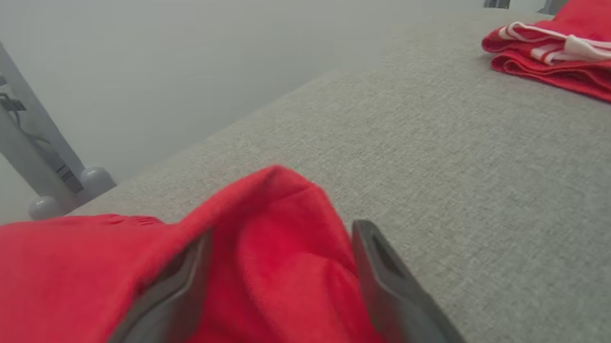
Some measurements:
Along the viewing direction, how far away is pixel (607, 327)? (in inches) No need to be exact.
5 inches, roughly.
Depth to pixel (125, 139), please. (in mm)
About 503 millimetres.
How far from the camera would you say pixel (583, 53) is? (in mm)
The camera is 247 millimetres from pixel (583, 53).
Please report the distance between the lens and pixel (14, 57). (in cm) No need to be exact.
I'd estimate 38 centimetres.
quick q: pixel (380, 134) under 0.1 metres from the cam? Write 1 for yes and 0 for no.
0
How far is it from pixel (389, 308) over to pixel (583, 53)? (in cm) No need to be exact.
Approximately 26 centimetres.
